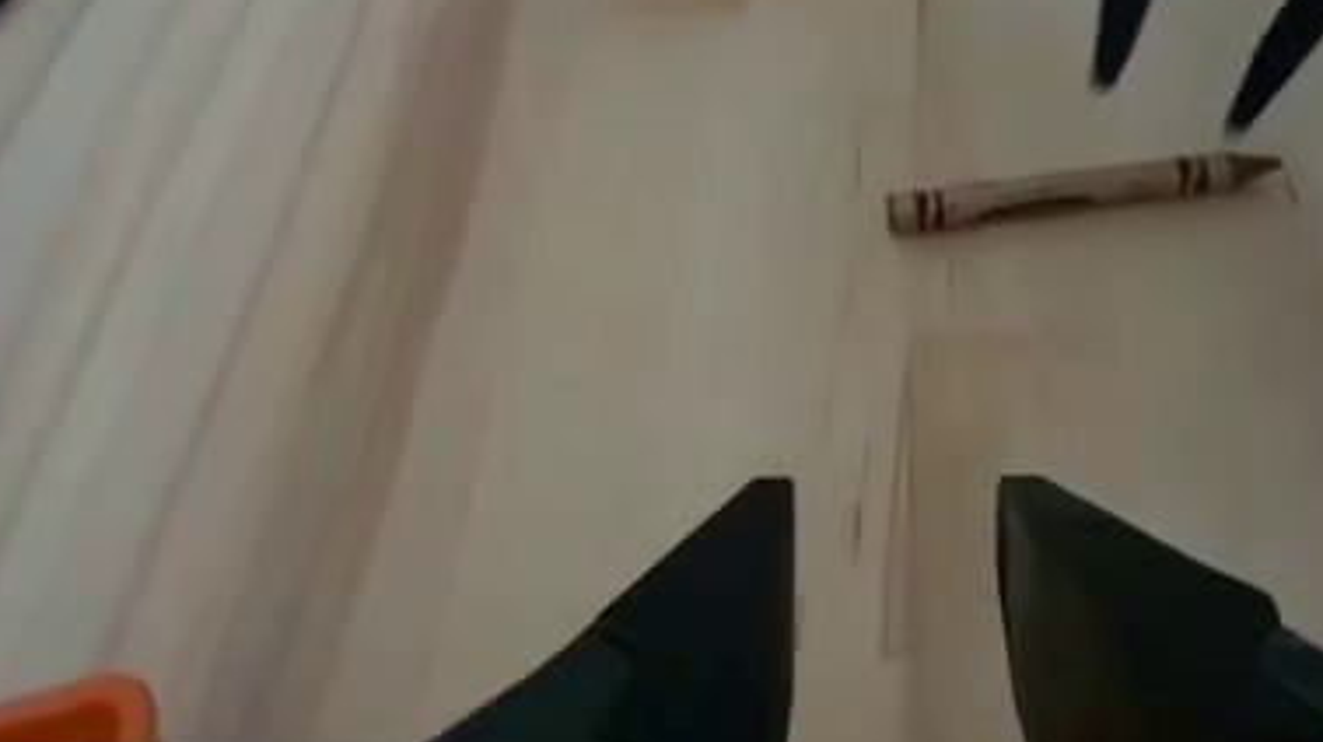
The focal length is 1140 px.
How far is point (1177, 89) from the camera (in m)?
0.28
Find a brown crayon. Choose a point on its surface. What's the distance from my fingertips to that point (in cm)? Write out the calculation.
Where the fingertips would meet: pixel (917, 537), depth ≈ 11.0 cm
Brown crayon: pixel (1181, 176), depth ≈ 26.6 cm
Ahead = object depth - fingertip depth = 26.6 - 11.0 = 15.6 cm
Right of the fingertips ≈ 7.7 cm
Down from the fingertips ≈ -5.7 cm
Straight-line distance = √(ahead² + right² + down²) = √(15.6² + 7.7² + (-5.7)²) = 18.3 cm
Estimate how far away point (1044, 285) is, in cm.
25.6
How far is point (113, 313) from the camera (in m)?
0.28
